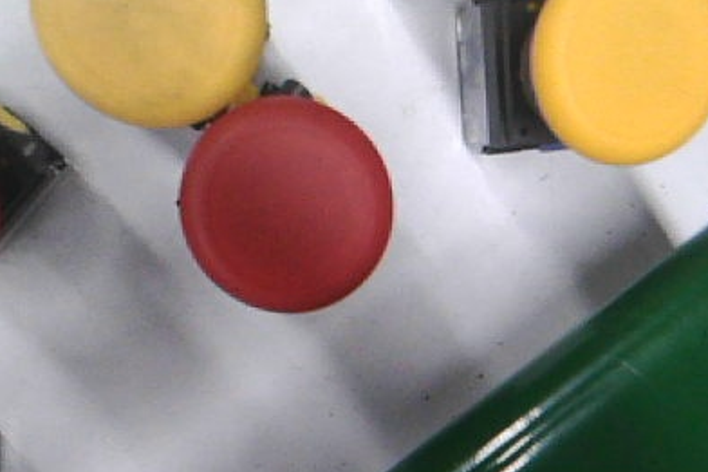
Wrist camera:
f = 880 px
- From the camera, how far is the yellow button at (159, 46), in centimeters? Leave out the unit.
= 14.9
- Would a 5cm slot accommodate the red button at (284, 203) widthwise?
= Yes.
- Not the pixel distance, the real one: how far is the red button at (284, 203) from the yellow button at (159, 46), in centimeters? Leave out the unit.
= 3.2
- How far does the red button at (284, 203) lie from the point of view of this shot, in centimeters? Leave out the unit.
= 15.8
